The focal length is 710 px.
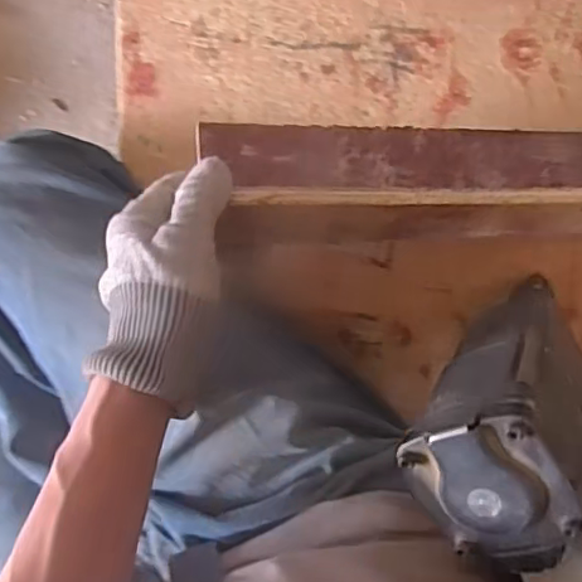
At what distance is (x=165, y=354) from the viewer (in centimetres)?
37.4

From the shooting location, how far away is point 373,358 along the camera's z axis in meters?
0.553

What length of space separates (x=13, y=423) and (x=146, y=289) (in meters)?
0.289

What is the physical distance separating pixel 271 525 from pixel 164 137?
0.961 ft

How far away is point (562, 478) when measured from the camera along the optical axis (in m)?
0.324

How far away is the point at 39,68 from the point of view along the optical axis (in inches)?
45.89

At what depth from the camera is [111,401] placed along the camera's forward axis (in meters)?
0.364

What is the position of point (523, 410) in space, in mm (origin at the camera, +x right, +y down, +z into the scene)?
(110, 55, 326)

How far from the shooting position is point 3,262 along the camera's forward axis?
0.495 m

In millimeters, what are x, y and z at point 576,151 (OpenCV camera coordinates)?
(201, -98, 475)

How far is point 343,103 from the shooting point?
1.725 ft

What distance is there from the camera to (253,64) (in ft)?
1.721

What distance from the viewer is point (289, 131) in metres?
0.451

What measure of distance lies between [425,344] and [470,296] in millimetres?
52

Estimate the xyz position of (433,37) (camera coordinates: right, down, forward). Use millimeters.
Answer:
(108, -190, 510)
